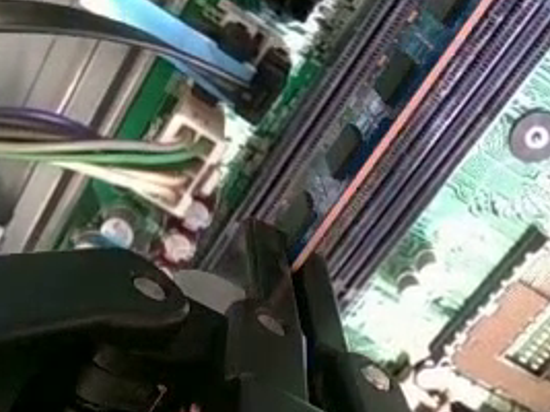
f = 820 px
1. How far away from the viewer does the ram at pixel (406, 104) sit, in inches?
6.6 inches
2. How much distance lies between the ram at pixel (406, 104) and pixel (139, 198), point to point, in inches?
2.5 inches
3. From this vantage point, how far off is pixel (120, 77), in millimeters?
186 millimeters
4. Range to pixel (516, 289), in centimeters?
20.1 centimeters
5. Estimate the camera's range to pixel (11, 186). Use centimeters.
19.7 centimeters
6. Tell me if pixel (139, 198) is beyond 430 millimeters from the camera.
No
